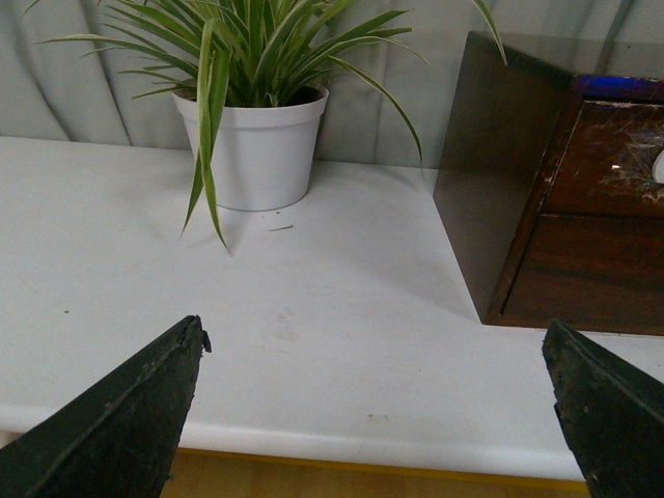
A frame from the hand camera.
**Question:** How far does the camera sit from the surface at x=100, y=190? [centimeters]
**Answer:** 51.6 centimetres

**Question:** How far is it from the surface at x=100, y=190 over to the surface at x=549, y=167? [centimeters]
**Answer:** 49.8 centimetres

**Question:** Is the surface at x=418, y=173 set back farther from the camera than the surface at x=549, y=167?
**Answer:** yes

